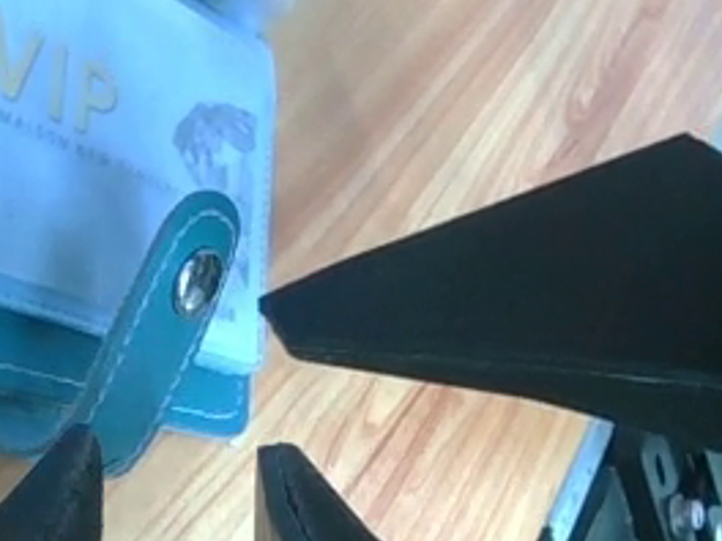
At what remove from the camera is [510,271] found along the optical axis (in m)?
0.18

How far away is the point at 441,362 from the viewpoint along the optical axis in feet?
0.56

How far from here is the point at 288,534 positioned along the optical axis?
0.11 meters

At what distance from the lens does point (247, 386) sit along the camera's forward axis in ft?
0.66

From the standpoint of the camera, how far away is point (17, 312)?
0.16 m

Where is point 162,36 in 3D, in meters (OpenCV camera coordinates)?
(-0.032, -0.037, 0.187)

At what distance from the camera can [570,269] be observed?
7.09 inches

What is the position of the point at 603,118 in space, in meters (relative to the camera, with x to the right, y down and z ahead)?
(0.075, -0.048, 0.395)

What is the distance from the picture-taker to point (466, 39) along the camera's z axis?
0.31m

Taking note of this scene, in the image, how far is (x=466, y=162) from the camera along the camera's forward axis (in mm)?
306

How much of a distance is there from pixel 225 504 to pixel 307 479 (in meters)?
0.09

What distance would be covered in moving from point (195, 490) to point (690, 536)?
24.8cm

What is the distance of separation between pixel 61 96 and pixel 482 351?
0.07 meters

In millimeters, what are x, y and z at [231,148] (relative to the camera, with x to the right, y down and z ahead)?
(-23, -21, 201)

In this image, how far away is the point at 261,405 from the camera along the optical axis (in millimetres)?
219

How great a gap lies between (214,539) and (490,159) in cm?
15.0
